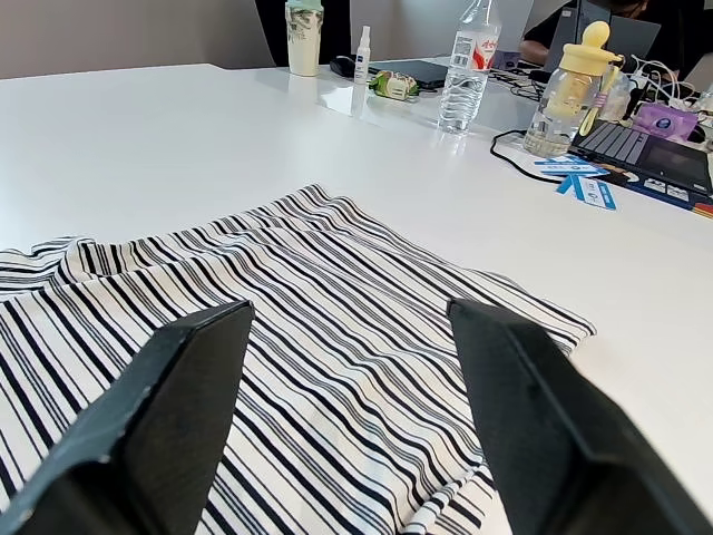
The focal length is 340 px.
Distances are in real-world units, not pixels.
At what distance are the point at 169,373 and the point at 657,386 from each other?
0.318 m

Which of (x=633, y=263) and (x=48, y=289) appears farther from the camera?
(x=633, y=263)

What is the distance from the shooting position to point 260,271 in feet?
0.883

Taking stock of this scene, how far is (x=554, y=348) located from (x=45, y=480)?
0.085m

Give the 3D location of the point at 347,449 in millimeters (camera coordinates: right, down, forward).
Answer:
(-5, 84, 177)

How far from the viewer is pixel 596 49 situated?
51.4 centimetres

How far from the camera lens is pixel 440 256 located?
1.064 ft

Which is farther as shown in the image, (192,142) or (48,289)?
(192,142)

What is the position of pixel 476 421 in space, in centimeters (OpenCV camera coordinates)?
(3.1, 3.4, 8.6)

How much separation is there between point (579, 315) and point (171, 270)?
1.082 ft

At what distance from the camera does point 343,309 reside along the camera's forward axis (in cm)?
25.6

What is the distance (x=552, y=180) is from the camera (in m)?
0.506

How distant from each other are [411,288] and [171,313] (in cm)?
18.0

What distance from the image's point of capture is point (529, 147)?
0.606 m

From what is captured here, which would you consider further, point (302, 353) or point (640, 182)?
point (640, 182)

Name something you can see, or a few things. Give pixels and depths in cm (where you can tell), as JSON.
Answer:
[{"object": "cup", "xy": [303, 22], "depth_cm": 78.2}, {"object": "laptop", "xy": [657, 151], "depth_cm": 65.5}, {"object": "striped cloth", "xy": [368, 380], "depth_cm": 21.0}, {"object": "water bottle", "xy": [465, 57]}, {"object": "yellow-capped bottle", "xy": [570, 94], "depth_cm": 55.4}]

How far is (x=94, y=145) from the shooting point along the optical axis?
0.427m

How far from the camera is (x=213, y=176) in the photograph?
39.8 centimetres
